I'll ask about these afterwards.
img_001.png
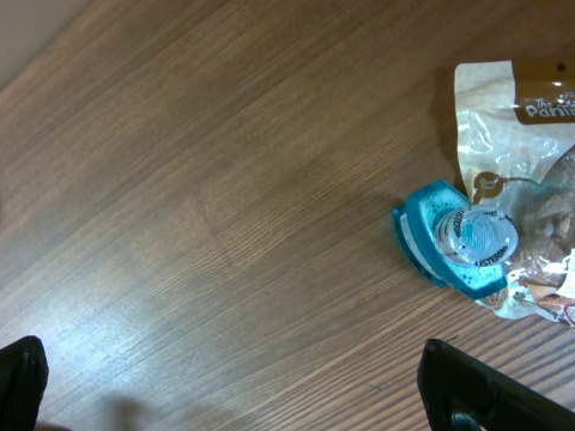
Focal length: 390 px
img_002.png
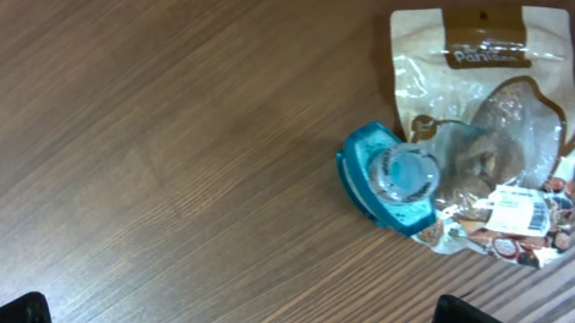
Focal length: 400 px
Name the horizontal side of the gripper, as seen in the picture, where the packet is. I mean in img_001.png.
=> right
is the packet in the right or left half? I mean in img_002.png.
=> right
